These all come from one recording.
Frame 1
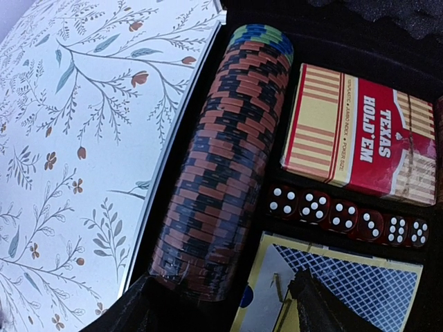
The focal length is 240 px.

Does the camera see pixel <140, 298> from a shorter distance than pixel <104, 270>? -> Yes
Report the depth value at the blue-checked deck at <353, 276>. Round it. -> Its depth is about 0.09 m.
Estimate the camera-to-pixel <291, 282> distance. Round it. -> Estimated at 0.09 m.
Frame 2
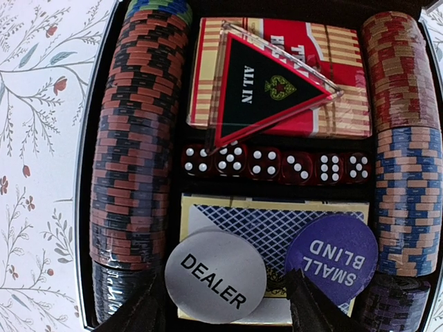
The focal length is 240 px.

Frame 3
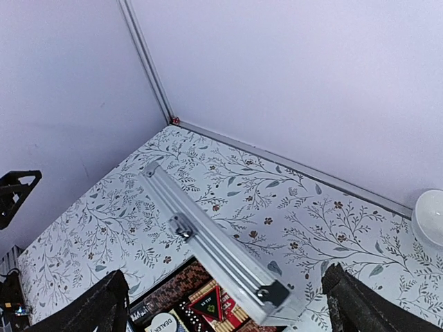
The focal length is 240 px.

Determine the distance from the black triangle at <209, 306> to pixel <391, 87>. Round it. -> Roughly 0.44 m.
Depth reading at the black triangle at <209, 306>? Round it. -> The camera is 0.32 m from the black triangle at <209, 306>.
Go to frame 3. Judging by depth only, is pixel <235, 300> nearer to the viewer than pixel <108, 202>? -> Yes
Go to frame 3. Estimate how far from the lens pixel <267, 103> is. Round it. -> Roughly 0.50 m.
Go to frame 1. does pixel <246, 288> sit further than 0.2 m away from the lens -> No
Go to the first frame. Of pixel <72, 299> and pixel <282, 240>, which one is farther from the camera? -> Pixel <72, 299> sits farther back.
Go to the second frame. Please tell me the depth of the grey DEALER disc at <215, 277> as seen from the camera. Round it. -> The depth is 0.10 m.
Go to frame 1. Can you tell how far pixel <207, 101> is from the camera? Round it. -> Looks like 0.11 m.
